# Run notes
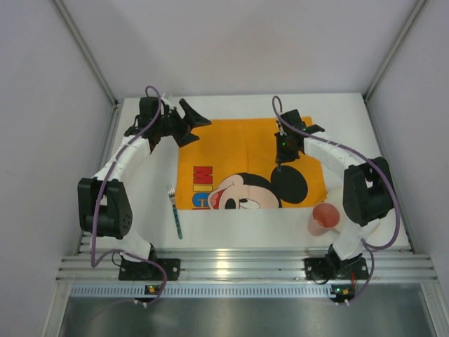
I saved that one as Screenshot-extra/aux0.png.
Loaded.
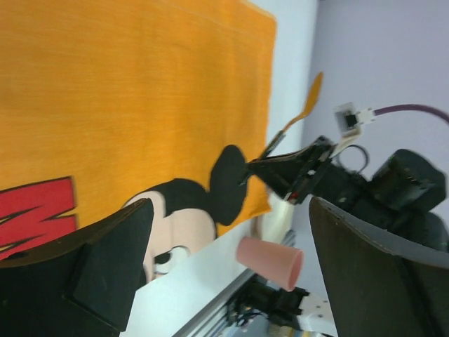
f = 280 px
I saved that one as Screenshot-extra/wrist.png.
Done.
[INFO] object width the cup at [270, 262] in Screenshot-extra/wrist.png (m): 0.07
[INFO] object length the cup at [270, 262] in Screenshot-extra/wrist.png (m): 0.14
